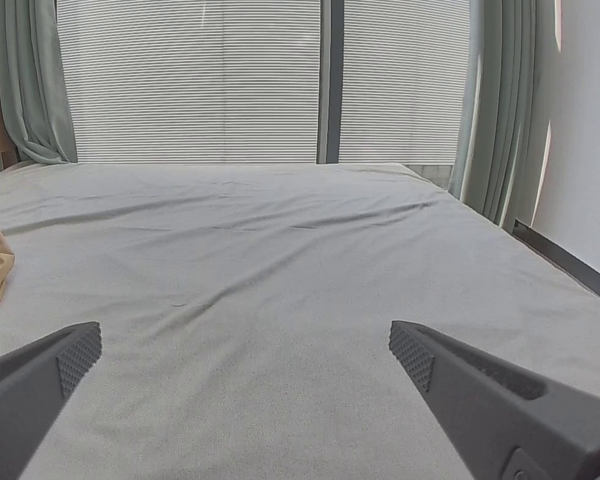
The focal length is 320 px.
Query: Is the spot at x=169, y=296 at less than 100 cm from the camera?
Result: Yes.
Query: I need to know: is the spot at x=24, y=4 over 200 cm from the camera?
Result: No.
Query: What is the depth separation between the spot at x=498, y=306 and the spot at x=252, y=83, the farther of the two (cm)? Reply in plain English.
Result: Subtracting the depth of the spot at x=498, y=306 from that of the spot at x=252, y=83 gives 80 cm.
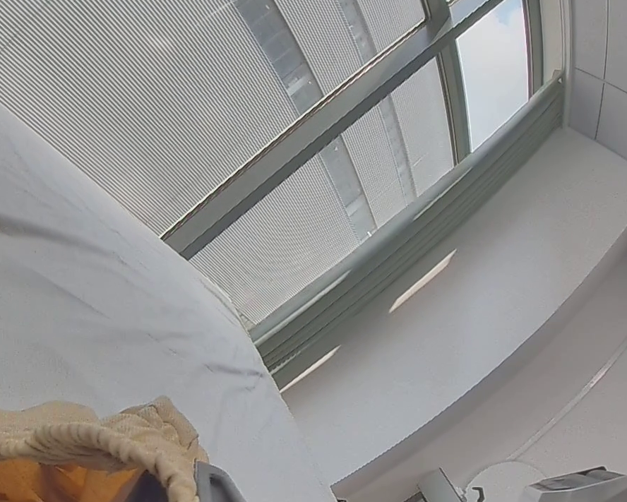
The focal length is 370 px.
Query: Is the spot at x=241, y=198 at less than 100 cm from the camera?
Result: No.
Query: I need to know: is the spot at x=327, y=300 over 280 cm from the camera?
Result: No.
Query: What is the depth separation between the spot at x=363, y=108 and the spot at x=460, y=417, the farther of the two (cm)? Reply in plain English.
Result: Subtracting the depth of the spot at x=363, y=108 from that of the spot at x=460, y=417 gives 76 cm.
